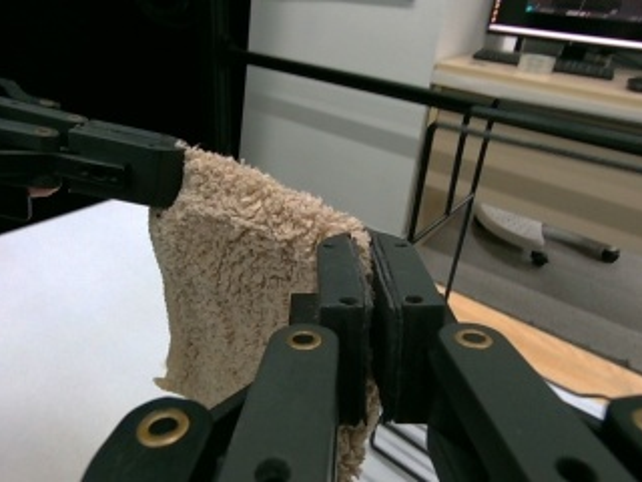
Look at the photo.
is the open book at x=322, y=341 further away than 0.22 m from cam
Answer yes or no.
not found
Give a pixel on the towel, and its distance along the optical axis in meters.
x=233, y=272, 0.17 m
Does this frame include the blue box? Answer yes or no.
no
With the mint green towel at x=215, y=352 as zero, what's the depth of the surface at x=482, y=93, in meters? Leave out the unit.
no mint green towel visible
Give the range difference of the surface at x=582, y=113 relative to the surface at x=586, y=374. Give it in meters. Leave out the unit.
0.73
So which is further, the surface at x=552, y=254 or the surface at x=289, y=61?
surface at x=552, y=254
